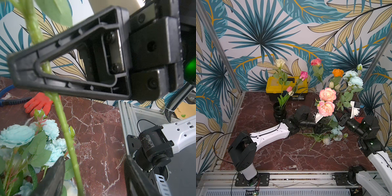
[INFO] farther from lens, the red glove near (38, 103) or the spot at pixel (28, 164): The red glove near (38, 103)
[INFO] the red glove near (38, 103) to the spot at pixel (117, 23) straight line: 18.2 in
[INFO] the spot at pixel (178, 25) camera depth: 2.9 in
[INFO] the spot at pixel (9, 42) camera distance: 18.8 in
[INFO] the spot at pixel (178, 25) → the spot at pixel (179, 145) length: 12.1 in
